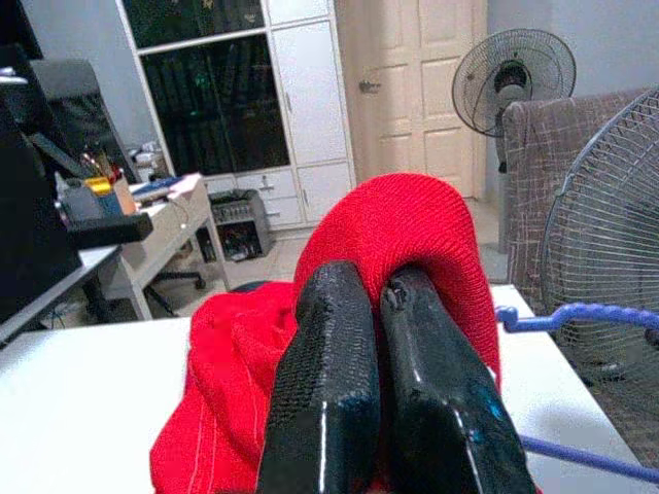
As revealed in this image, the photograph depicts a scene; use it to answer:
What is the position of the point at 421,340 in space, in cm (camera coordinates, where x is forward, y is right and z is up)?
(6.4, 1.4, -1.4)

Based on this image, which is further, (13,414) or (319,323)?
(13,414)

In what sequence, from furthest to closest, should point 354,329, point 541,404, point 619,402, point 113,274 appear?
1. point 113,274
2. point 619,402
3. point 541,404
4. point 354,329

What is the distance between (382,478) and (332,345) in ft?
0.07

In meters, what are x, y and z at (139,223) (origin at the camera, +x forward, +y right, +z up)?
(0.950, -0.447, 0.058)

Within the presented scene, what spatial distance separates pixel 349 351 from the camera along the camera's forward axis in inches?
2.44

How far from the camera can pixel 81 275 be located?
0.83 m

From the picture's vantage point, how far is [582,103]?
0.82 metres

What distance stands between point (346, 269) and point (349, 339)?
0.02 m

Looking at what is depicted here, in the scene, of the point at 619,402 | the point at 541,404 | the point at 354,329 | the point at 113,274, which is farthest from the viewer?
the point at 113,274

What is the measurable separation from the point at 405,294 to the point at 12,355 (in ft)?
2.39

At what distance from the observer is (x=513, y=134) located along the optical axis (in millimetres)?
830

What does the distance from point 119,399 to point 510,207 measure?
76.5 cm

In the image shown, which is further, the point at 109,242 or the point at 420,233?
the point at 109,242

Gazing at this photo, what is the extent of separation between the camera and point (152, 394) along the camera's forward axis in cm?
46.9

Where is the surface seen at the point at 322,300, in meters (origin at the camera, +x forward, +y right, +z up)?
(0.074, -0.002, -0.009)

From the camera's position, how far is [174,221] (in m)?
1.21

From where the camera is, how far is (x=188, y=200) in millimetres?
1322

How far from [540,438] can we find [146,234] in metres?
0.89

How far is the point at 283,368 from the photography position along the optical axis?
0.07 m

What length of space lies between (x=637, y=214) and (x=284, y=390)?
59.5 centimetres

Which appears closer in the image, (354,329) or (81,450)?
(354,329)

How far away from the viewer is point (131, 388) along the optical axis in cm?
48.5
